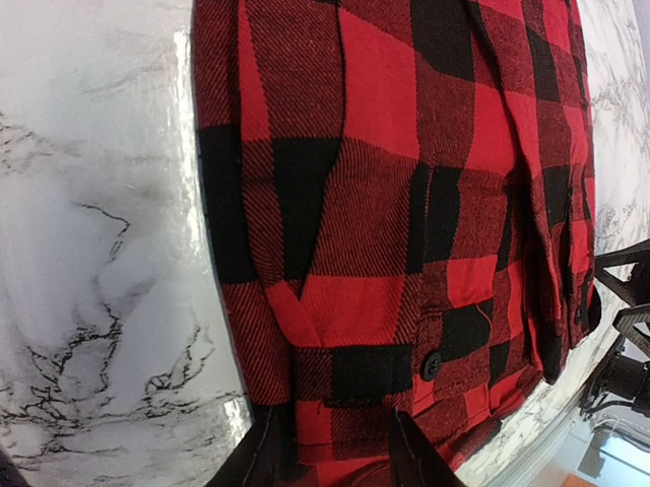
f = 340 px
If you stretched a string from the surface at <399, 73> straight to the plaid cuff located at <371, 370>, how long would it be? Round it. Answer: 0.09 m.
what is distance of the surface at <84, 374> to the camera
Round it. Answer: 0.08 m.
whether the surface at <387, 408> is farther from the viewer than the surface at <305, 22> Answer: Yep.
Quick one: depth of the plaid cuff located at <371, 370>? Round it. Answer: 0.10 m.
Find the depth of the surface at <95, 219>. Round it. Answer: 0.07 m.
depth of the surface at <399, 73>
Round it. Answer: 0.09 m.
